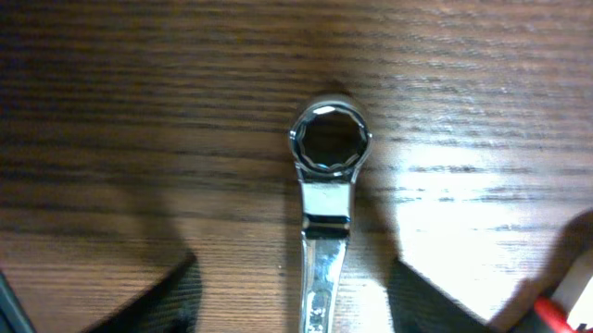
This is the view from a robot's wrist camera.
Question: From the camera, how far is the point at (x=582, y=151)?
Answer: 8 centimeters

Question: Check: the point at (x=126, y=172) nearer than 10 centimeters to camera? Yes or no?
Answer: yes

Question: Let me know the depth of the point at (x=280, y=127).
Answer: 8 centimeters

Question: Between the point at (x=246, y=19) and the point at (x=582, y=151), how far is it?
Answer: 9 centimeters

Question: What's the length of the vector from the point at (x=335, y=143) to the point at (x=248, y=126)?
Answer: 2 centimeters

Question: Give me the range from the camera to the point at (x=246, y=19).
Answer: 7 centimeters

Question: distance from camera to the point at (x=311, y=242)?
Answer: 8 centimeters

